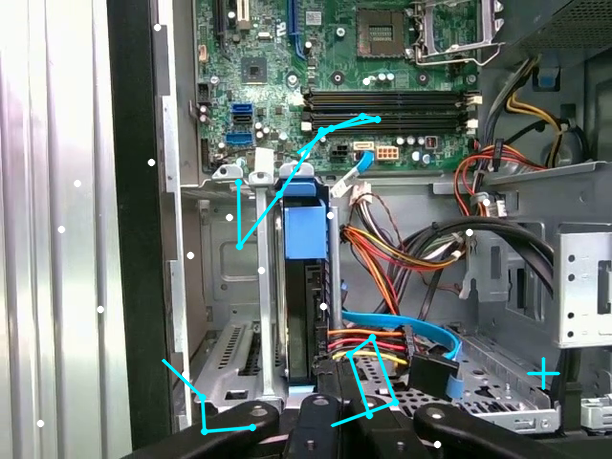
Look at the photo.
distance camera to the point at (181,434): 9.8cm
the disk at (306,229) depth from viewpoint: 19.7cm
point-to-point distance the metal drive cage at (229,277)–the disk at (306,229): 17.8cm
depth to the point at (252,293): 35.5cm
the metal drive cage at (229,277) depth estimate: 35.4cm
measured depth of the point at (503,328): 31.5cm
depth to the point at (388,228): 35.4cm
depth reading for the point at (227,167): 19.1cm
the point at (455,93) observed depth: 33.2cm
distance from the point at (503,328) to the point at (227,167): 26.5cm
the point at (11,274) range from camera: 34.3cm
